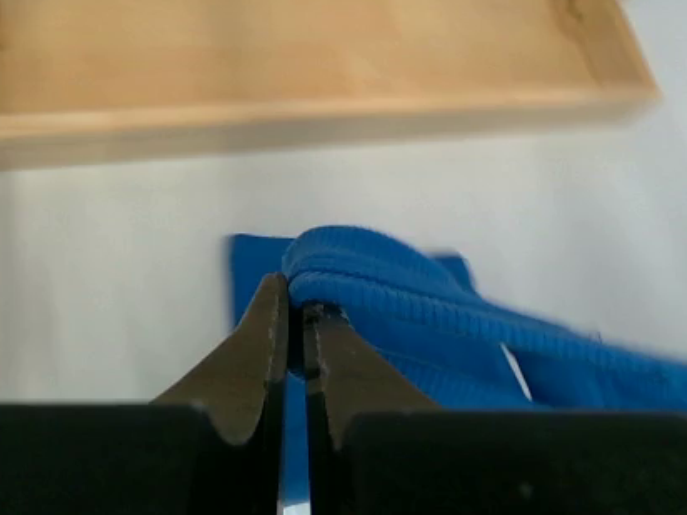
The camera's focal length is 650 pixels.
- pixel (562, 222) observed depth: 571 mm
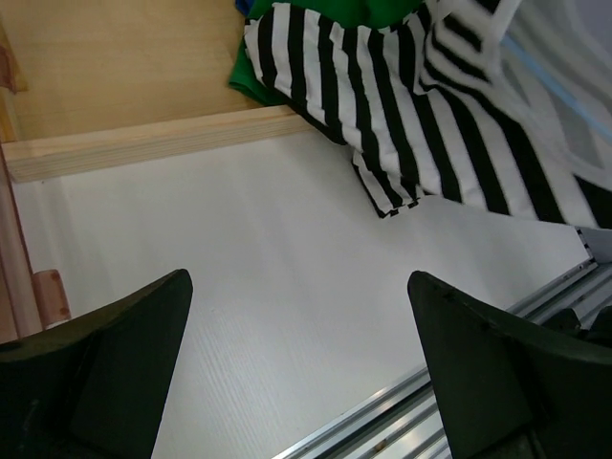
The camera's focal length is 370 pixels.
- pixel (163, 137) observed depth: 381 mm
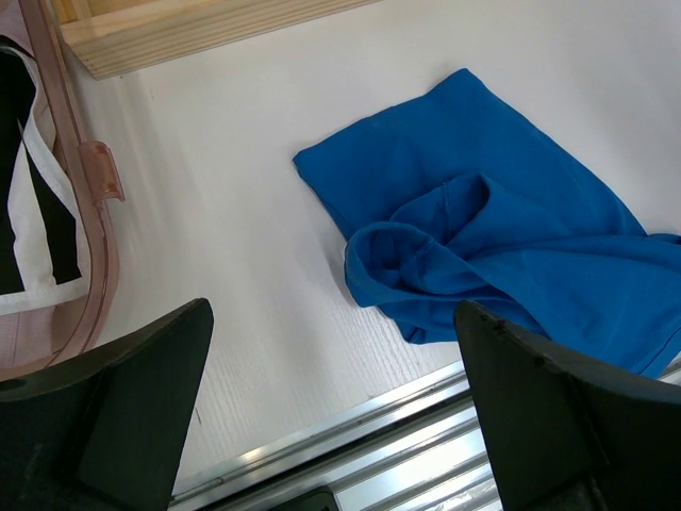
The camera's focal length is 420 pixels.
- pixel (248, 43) observed depth: 379 mm
